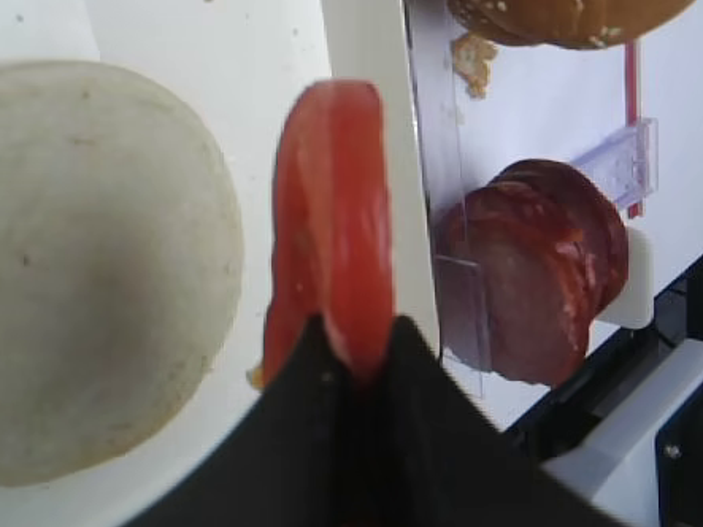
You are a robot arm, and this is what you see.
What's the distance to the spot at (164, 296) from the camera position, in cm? 18.7 cm
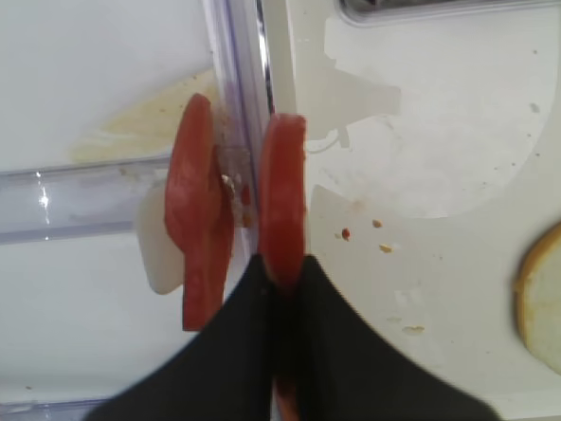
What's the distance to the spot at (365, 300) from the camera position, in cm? 23.4 cm
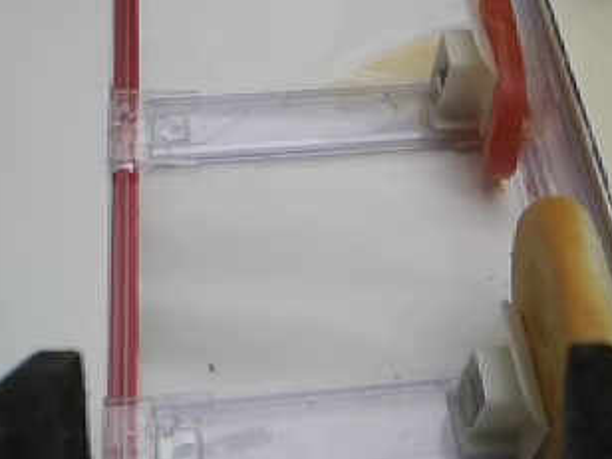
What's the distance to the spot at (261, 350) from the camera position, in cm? 35.5 cm
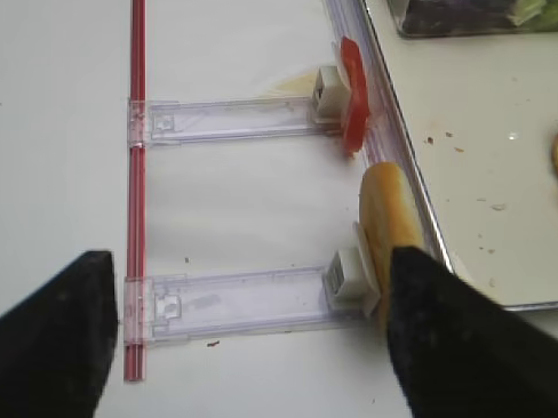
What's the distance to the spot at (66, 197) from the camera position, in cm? 36.5 cm
